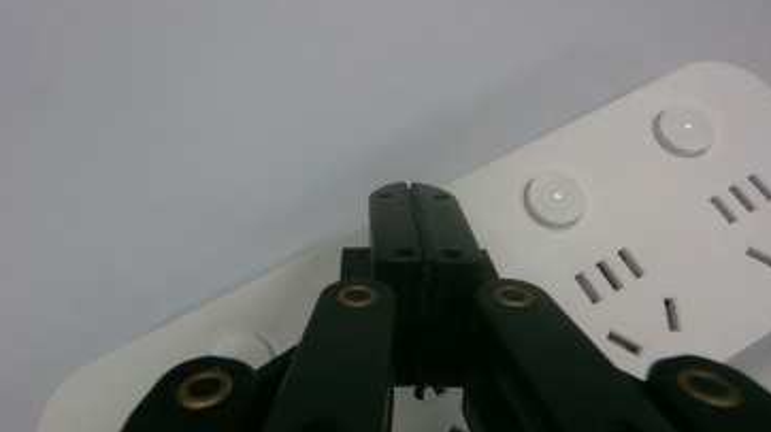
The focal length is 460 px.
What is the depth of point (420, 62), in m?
0.168
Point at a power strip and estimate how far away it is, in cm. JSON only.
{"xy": [652, 211], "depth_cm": 11.3}
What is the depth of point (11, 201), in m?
0.150
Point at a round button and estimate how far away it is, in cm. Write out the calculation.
Location: (684, 128)
Edges: (654, 131), (712, 131)
Apparent size = 712 - 654 = 58 px
Actual size ≈ 1.5 cm
Depth = focal length * actual size / apparent size = 460 * 1.5 / 58 = 11.9 cm
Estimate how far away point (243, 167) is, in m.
0.153
